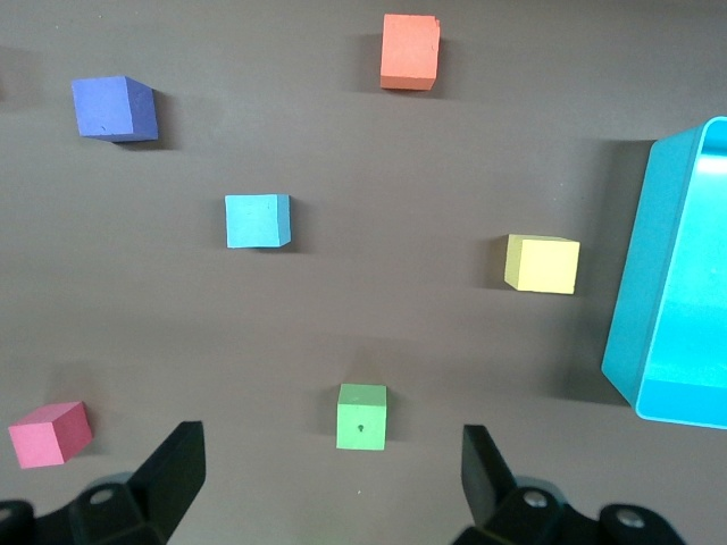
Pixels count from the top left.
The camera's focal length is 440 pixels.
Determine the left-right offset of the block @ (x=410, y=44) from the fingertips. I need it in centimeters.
6.1 cm to the right
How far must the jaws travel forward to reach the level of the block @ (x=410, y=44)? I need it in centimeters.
32.9 cm
